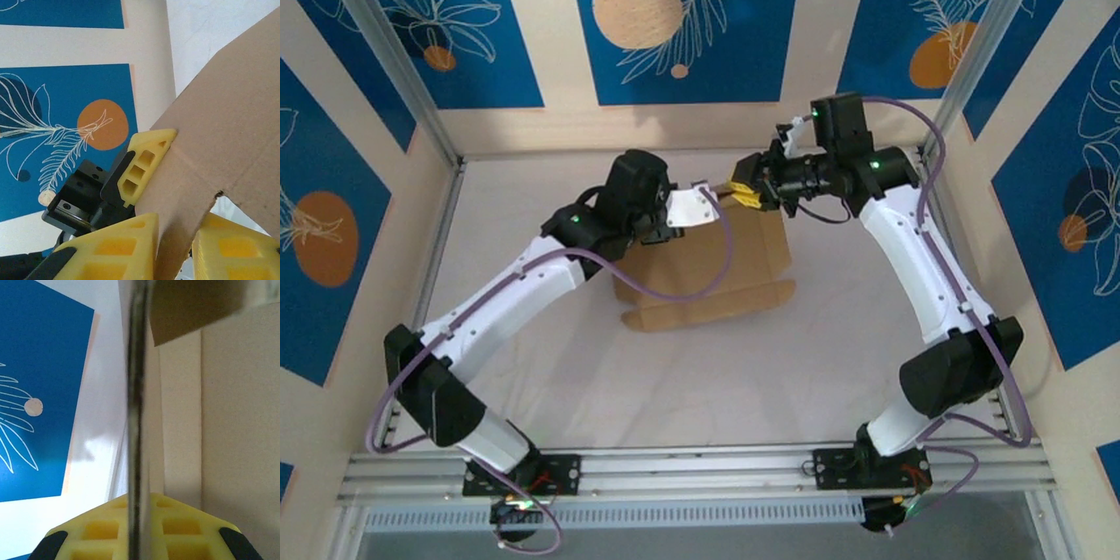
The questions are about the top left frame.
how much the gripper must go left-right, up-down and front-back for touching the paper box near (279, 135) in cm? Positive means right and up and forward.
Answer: (+3.4, +4.0, +0.0)
